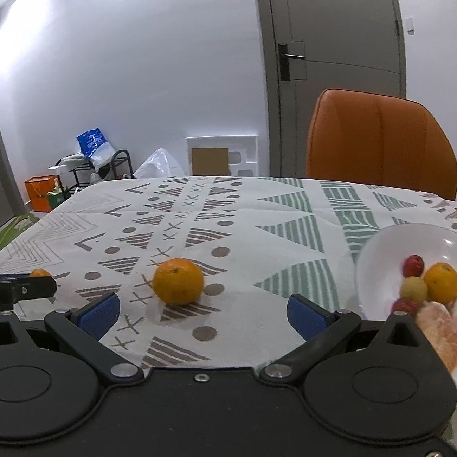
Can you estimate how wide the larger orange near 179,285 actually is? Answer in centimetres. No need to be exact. 4 centimetres
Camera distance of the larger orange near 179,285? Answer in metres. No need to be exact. 0.20 metres
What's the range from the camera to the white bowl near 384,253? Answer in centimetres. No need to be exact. 20 centimetres
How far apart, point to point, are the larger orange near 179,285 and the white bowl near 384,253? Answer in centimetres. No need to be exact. 19 centimetres
